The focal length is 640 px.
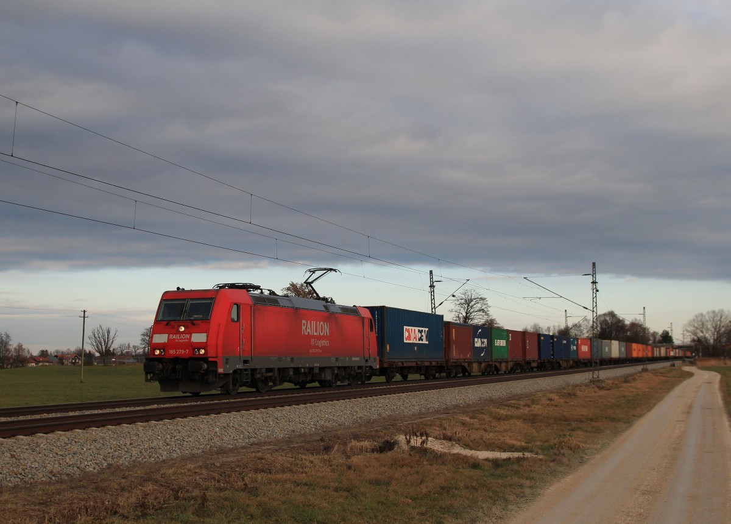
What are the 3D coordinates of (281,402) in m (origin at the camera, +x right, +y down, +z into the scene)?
(-2.81, 4.70, 21.33)

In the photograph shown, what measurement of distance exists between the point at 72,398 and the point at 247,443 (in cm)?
2119

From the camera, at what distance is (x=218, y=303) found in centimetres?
2256

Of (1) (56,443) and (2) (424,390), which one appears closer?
(1) (56,443)

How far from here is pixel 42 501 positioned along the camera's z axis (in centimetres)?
896

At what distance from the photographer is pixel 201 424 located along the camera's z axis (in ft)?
52.4

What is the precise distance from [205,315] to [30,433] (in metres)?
9.07

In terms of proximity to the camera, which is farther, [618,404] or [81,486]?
[618,404]

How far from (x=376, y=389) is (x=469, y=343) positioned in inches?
807

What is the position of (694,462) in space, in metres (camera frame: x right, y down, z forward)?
(6.29, 3.83, 12.18)

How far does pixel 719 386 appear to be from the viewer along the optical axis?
136ft

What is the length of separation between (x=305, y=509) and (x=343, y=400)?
15.0m

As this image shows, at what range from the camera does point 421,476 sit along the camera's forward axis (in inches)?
414

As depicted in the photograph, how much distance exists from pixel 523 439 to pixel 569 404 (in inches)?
391

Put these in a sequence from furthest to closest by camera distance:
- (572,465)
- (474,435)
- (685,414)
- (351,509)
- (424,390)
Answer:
1. (424,390)
2. (685,414)
3. (474,435)
4. (572,465)
5. (351,509)

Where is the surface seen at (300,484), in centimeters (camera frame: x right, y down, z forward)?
(-102, 348, 995)

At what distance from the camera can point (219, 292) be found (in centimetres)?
2284

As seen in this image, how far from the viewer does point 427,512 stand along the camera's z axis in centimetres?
839

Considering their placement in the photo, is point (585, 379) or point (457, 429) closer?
point (457, 429)

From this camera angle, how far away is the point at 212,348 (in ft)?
71.8

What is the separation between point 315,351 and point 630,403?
13.4 meters

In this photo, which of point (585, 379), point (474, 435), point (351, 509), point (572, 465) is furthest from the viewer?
point (585, 379)

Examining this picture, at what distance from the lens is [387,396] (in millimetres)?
25531
